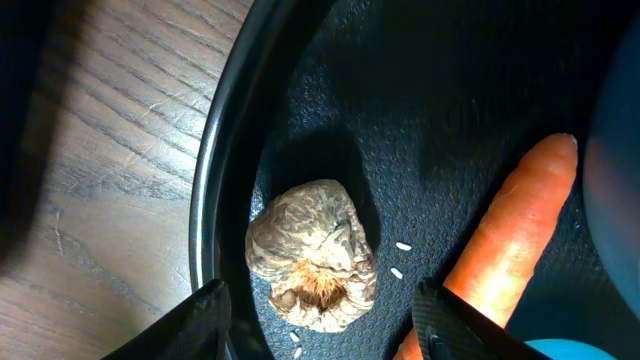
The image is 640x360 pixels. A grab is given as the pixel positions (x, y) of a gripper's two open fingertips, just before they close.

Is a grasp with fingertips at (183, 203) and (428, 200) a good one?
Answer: No

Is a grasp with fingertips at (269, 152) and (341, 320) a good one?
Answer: Yes

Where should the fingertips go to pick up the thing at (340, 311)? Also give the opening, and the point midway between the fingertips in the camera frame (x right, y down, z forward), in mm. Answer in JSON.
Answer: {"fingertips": [[265, 306], [388, 191]], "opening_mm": 70, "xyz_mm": [0, 28, 125]}

